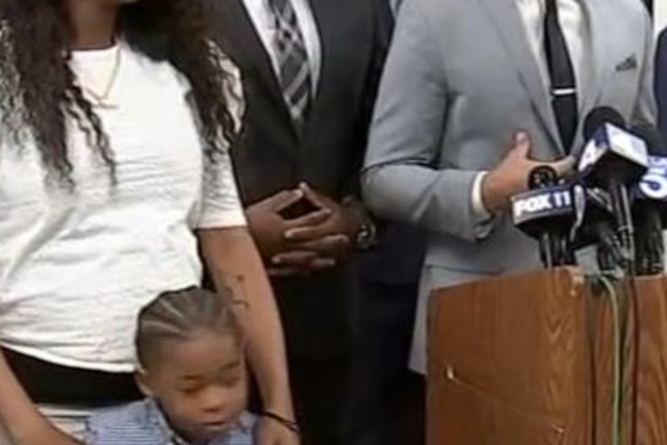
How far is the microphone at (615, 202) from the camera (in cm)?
183.6
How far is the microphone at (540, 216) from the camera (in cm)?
189.1
